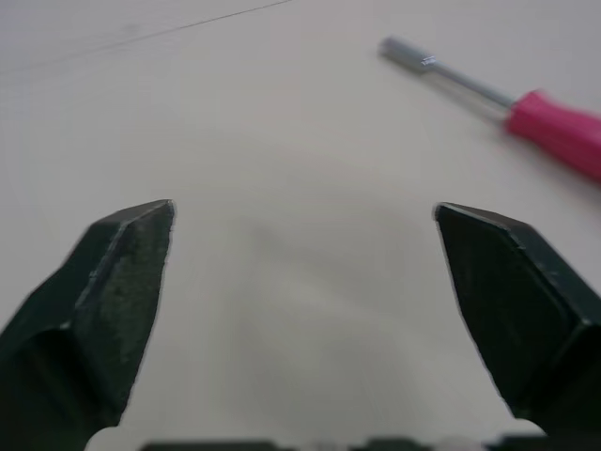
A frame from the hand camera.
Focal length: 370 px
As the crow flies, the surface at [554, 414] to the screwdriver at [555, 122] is 14.4 cm.
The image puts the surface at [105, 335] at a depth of 6.1 cm.
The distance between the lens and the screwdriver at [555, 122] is 16.1 cm.
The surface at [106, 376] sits 6.2 cm from the camera.
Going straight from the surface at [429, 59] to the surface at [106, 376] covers 22.0 cm.
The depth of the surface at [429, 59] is 21.2 cm.
